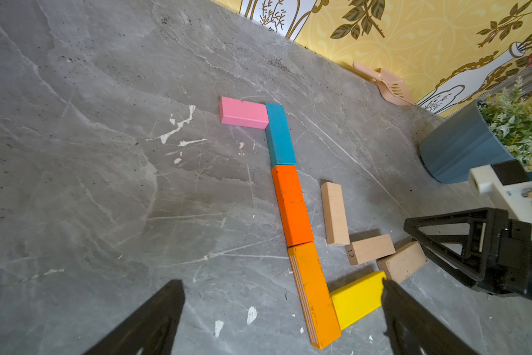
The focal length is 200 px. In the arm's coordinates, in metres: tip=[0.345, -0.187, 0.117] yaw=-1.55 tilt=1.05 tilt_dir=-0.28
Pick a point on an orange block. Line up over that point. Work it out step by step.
Orange block: pixel (324, 331)
Spot straight below the gripper: (223, 294)
Gap right in the image ≈ 0.096 m
Gap up in the image ≈ -0.030 m
Image right, in the arm's axes = (cos(yaw), sin(yaw)) = (cos(-1.55), sin(-1.55)) = (0.021, -1.000)
Image up, in the arm's axes = (-sin(yaw), cos(yaw)) = (1.000, 0.021)
Move = gap right · image right + gap up · image up = 0.096 · (0.021, -1.000) + (-0.030) · (1.000, 0.021) = (-0.028, -0.097) m
New position = tip + move = (0.345, -0.187) + (-0.028, -0.097) = (0.317, -0.284) m
Length of the move = √((-0.028)² + (-0.097)²) = 0.101 m
Already lined up (within 0.02 m)? 0.101 ≥ 0.02, so no
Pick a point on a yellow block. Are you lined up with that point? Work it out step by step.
Yellow block: pixel (356, 299)
Spot straight below the gripper: (223, 294)
Gap right in the image ≈ 0.143 m
Gap up in the image ≈ -0.004 m
Image right, in the arm's axes = (cos(yaw), sin(yaw)) = (cos(-1.55), sin(-1.55)) = (0.021, -1.000)
Image up, in the arm's axes = (-sin(yaw), cos(yaw)) = (1.000, 0.021)
Move = gap right · image right + gap up · image up = 0.143 · (0.021, -1.000) + (-0.004) · (1.000, 0.021) = (-0.001, -0.143) m
New position = tip + move = (0.345, -0.187) + (-0.001, -0.143) = (0.344, -0.330) m
Length of the move = √((-0.001)² + (-0.143)²) = 0.143 m
Lined up (within 0.02 m)? 0.143 ≥ 0.02, so no
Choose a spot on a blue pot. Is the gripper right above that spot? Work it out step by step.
Blue pot: pixel (462, 146)
Spot straight below the gripper: (223, 294)
Gap right in the image ≈ 0.389 m
Gap up in the image ≈ 0.223 m
Image right, in the arm's axes = (cos(yaw), sin(yaw)) = (cos(-1.55), sin(-1.55)) = (0.021, -1.000)
Image up, in the arm's axes = (-sin(yaw), cos(yaw)) = (1.000, 0.021)
Move = gap right · image right + gap up · image up = 0.389 · (0.021, -1.000) + 0.223 · (1.000, 0.021) = (0.231, -0.384) m
New position = tip + move = (0.345, -0.187) + (0.231, -0.384) = (0.576, -0.571) m
Length of the move = √(0.231² + (-0.384)²) = 0.448 m
Lined up (within 0.02 m)? 0.448 ≥ 0.02, so no
